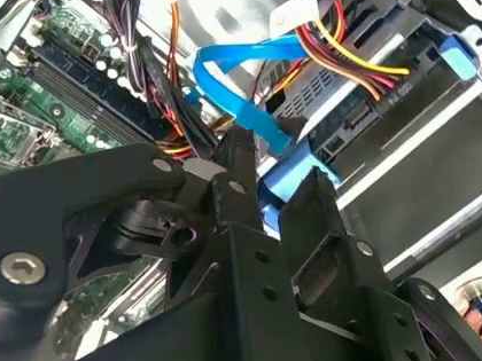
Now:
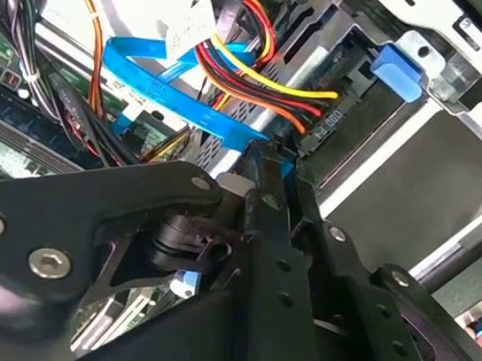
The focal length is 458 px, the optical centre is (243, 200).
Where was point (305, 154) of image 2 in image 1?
[376, 118]
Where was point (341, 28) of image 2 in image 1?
[413, 21]
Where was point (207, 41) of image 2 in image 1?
[309, 23]
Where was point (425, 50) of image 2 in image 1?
[481, 41]
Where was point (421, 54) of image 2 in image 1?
[478, 43]
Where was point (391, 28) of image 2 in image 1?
[454, 22]
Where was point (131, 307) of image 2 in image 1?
hidden
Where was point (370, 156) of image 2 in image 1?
[426, 123]
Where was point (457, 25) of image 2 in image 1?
out of view
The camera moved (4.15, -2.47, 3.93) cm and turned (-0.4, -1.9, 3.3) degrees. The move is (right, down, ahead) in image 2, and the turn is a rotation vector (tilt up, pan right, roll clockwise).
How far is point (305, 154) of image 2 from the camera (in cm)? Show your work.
In image 1: (376, 118)
Lens distortion: small
Corrected for the turn = (376, 118) rotated by (0.4, 1.9, -3.3) degrees = (388, 106)
Parallax in x = 388 - 305 = 83 px
Pixels from centre = 388 - 243 = 145 px
Depth = (focal length * move right - pixels from centre * move ahead) / parallax = (458 * 4.15 - 145 * 3.93) / 83 = (1900.7 - 569.85) / 83 = 1330.85 / 83 = 16.0 cm
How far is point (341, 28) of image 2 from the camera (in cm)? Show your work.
In image 1: (413, 21)
Lens distortion: small
Corrected for the turn = (413, 21) rotated by (0.4, 1.9, -3.3) degrees = (420, 5)
Parallax in x = 420 - 341 = 79 px
Pixels from centre = 420 - 243 = 177 px
Depth = (focal length * move right - pixels from centre * move ahead) / parallax = (458 * 4.15 - 177 * 3.93) / 79 = (1900.7 - 695.61) / 79 = 1205.09 / 79 = 15.3 cm
